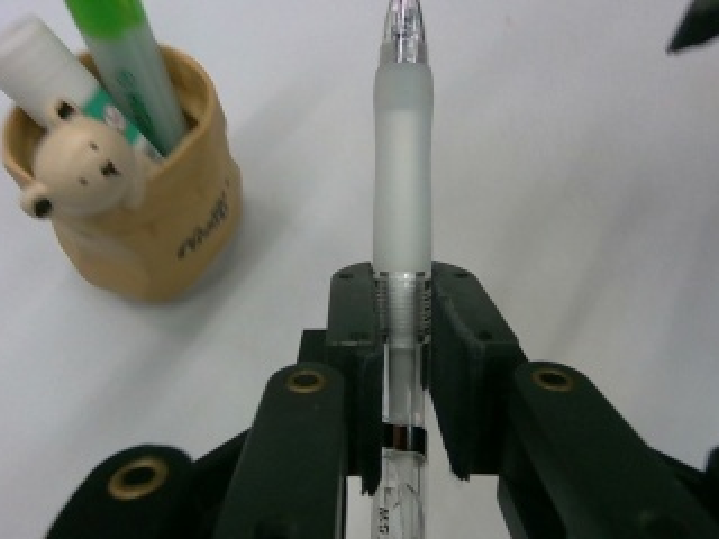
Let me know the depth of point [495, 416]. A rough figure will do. Roughly 69 millimetres.
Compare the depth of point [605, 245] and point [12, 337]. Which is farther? Point [605, 245].
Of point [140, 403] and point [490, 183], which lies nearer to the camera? Point [140, 403].
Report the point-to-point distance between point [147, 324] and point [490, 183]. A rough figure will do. Roughly 190 millimetres.
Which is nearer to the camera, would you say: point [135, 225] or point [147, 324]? Point [135, 225].
